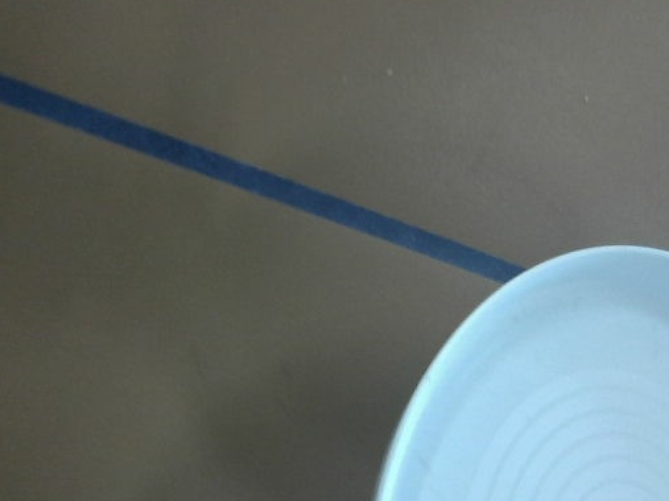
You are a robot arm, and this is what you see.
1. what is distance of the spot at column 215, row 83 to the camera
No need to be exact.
Roughly 9 in.
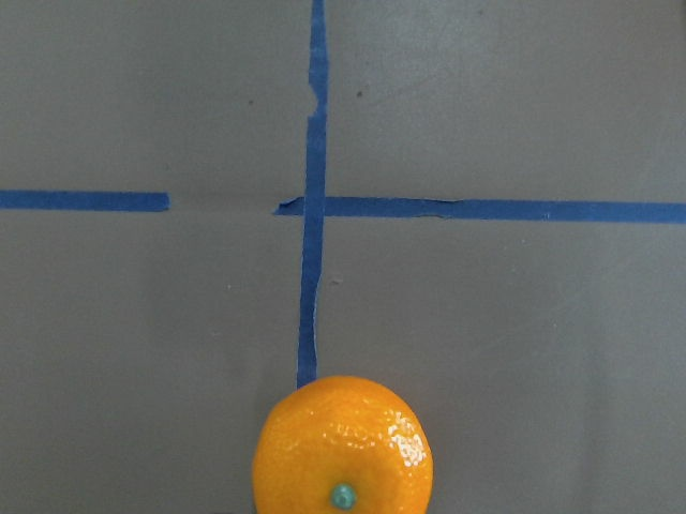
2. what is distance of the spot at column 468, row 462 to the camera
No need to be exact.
Roughly 9 in.
